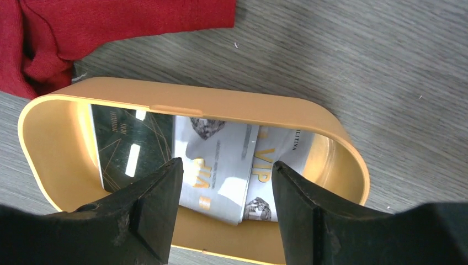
Suppose the black VIP card near x=132, y=132 gets nudged to the left in the picture; would it end up more centred?
=> no
Gripper's trailing side when heading for the black VIP card near x=132, y=132, camera view: right or left?
=> right
